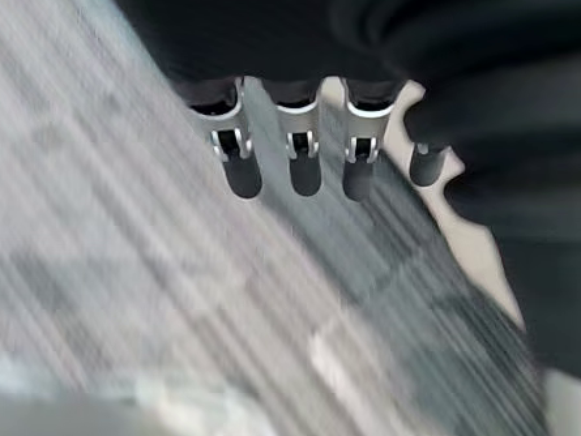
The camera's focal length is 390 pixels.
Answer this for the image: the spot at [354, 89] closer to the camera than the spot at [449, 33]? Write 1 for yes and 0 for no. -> 0
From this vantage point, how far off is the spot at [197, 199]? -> ~0.499 meters
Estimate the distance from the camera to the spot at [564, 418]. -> ~0.075 meters
